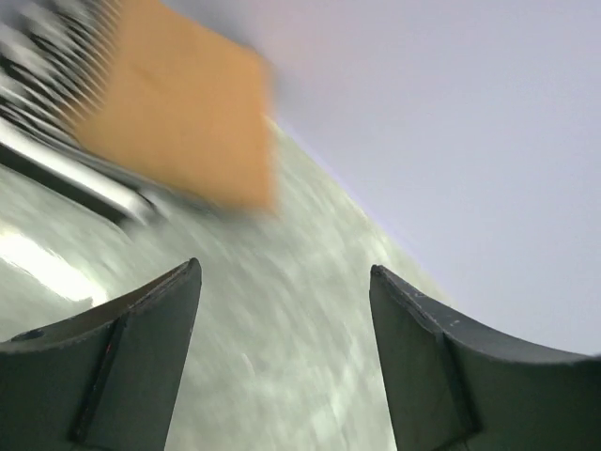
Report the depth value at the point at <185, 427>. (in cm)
The point at <185, 427> sits about 36.9 centimeters away.

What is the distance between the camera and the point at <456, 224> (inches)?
Somewhere near 19.3 inches.

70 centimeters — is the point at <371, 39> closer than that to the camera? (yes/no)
yes

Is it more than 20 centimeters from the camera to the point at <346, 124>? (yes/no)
yes

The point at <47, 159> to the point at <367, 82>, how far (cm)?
About 31.9 centimeters apart.

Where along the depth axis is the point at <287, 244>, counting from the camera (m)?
It's roughly 0.475 meters from the lens.

